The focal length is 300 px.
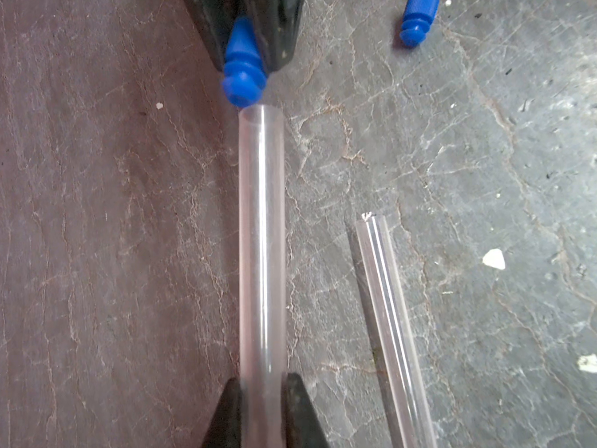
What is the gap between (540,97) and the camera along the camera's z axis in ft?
0.493

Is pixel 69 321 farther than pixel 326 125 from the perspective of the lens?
Yes

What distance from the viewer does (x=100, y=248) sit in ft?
0.776

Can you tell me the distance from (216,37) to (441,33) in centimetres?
13.4

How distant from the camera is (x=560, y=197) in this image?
0.144m

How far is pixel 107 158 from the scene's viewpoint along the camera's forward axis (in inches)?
9.65

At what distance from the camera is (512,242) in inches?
5.81

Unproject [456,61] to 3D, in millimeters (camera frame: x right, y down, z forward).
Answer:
(80, -78, 163)

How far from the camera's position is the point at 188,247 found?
20.7 centimetres

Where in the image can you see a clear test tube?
[261,243]

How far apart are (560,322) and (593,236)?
36 mm

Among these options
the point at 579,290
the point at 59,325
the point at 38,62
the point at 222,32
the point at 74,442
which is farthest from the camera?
the point at 38,62

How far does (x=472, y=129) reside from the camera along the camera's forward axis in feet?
0.517

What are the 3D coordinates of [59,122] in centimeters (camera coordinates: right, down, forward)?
(-24.1, -9.6, 27.3)

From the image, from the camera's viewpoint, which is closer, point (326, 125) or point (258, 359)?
point (258, 359)

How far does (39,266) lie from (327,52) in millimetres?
311

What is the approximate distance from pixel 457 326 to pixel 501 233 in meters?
0.045

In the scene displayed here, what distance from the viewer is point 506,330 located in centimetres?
14.5
